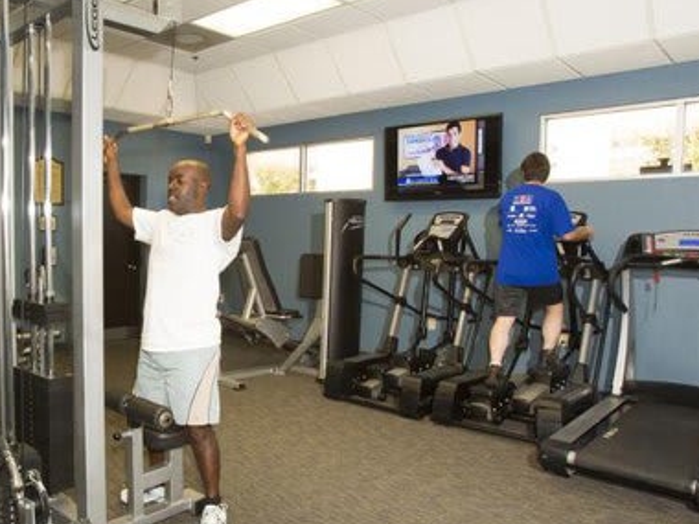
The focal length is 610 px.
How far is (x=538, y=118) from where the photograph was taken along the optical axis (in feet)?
18.5

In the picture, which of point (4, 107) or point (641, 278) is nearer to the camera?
point (4, 107)

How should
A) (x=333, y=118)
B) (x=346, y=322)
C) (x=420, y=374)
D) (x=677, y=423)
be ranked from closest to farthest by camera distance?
1. (x=677, y=423)
2. (x=420, y=374)
3. (x=346, y=322)
4. (x=333, y=118)

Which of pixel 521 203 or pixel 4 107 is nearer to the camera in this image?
pixel 4 107

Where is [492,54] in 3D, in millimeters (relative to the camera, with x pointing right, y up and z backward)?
(1034, 1594, -5086)

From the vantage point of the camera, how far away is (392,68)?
555 centimetres

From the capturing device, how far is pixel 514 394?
4.57 meters

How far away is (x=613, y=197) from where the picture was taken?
5.34 metres

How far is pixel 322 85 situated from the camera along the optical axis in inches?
236

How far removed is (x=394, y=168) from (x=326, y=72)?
116 centimetres

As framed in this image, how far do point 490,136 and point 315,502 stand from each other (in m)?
3.80

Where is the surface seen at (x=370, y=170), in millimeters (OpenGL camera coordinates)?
(167, 979, -6749)

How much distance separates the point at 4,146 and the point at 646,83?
191 inches

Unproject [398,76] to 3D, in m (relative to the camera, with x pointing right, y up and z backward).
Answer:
(0.37, 1.61, -5.56)

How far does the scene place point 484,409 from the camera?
4.50 meters

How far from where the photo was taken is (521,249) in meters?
4.63

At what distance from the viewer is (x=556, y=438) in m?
3.66

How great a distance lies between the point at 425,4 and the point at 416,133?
1.34m

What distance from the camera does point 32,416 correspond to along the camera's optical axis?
1899 mm

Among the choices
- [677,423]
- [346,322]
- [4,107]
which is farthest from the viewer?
[346,322]

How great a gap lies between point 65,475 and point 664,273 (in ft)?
15.3

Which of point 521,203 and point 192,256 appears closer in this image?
point 192,256

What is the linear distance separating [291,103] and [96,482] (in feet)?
16.5
